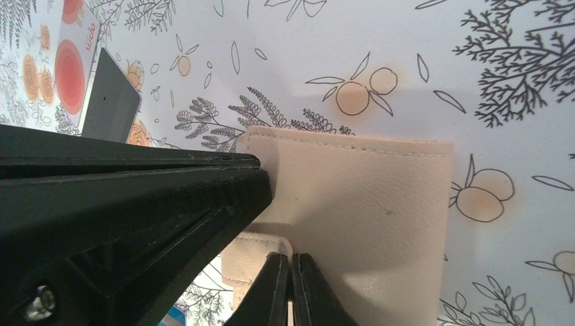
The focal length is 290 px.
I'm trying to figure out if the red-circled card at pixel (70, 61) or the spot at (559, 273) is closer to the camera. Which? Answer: Should be the spot at (559, 273).
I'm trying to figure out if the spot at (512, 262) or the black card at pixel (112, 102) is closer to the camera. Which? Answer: Should be the spot at (512, 262).
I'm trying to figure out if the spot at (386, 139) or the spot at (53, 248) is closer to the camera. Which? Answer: Should be the spot at (53, 248).
